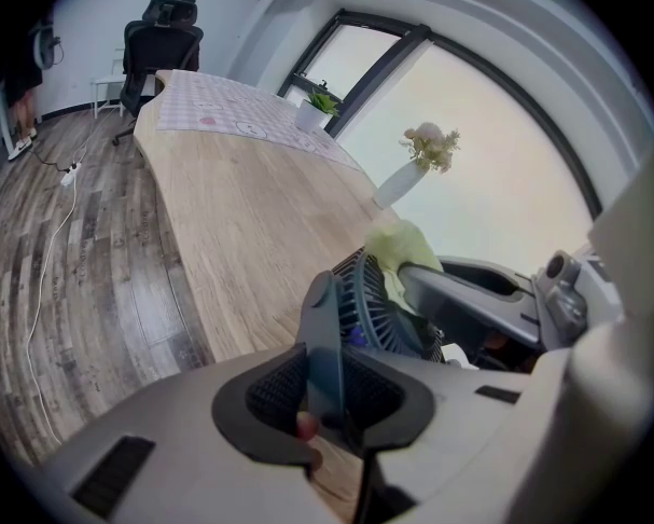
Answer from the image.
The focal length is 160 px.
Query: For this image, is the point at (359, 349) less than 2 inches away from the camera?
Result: No.
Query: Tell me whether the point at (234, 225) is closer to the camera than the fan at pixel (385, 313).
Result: No.
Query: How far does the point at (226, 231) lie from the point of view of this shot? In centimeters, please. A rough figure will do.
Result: Approx. 16 centimeters.
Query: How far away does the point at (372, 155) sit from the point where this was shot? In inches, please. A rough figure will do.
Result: Approx. 41 inches.
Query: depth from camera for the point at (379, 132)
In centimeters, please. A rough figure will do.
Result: Approx. 95 centimeters.
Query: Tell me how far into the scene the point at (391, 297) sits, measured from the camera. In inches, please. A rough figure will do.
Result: Approx. 5 inches.
